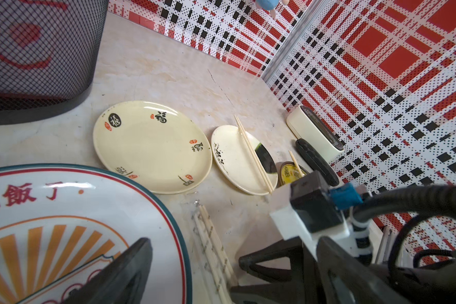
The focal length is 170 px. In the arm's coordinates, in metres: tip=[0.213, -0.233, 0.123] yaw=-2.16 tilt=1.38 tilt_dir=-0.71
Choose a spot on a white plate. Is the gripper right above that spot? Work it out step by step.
White plate: pixel (151, 145)
Going straight down, the gripper lands at: (171, 291)
Error right in the image ≈ -0.069 m
Error up in the image ≈ 0.145 m
Image right, in the arm's axes = (cos(yaw), sin(yaw)) = (cos(-2.16), sin(-2.16)) = (-0.556, -0.831)
Image up, in the arm's axes = (-sin(yaw), cos(yaw)) = (0.831, -0.556)
Move = error right × image right + error up × image up = -0.069 × (-0.556, -0.831) + 0.145 × (0.831, -0.556) = (0.159, -0.023) m
New position = tip + move = (0.213, -0.233) + (0.159, -0.023) = (0.372, -0.256) m
Distance to move = √(0.159² + (-0.023)²) = 0.161 m
Lined up (within 0.02 m)? 0.161 ≥ 0.02, so no
